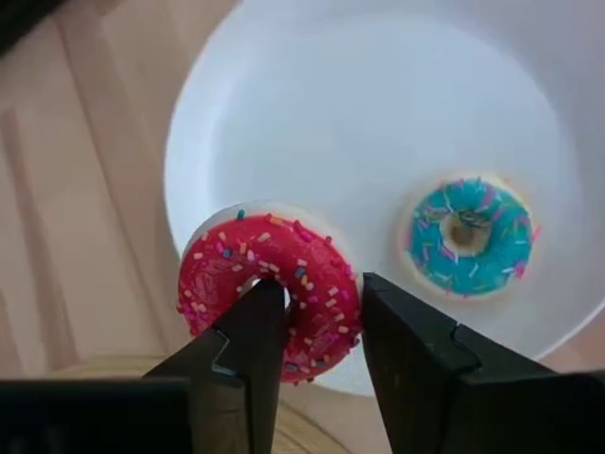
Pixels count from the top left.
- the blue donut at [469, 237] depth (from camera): 15.5 cm
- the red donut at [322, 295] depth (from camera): 9.5 cm
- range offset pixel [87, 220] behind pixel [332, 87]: 4.1 cm
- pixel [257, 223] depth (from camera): 9.5 cm
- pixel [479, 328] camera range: 15.6 cm
